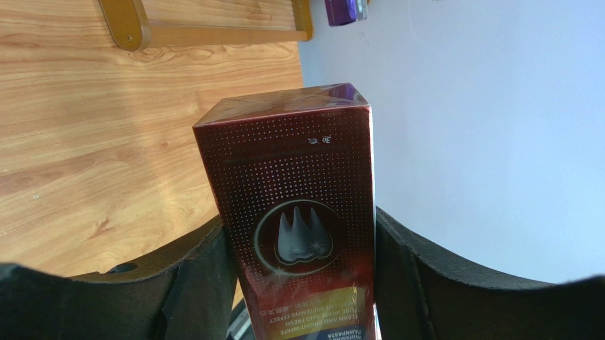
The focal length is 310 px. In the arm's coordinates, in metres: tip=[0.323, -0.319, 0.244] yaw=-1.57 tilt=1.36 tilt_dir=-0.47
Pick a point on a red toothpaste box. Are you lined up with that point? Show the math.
Red toothpaste box: at (284, 140)
Going straight down, the gripper lands at: (50, 216)
Offset right in the picture ≈ -0.055 m (measured parallel to the ground, though from here the point appears right of the landing spot)
Offset up in the picture ≈ 0.019 m
Picture right, in the arm's axes = (cos(yaw), sin(yaw)) = (cos(-1.57), sin(-1.57)) = (0.001, -1.000)
Picture up, in the arm's axes = (-sin(yaw), cos(yaw)) = (1.000, 0.001)
Move = offset right · picture right + offset up · picture up = -0.055 · (0.001, -1.000) + 0.019 · (1.000, 0.001) = (0.019, 0.055) m
Goal = tip + move = (0.323, -0.319) + (0.019, 0.055) = (0.342, -0.264) m
Distance to move = √(0.019² + 0.055²) = 0.058 m
Lined up (within 0.02 m)? 0.058 ≥ 0.02, so no
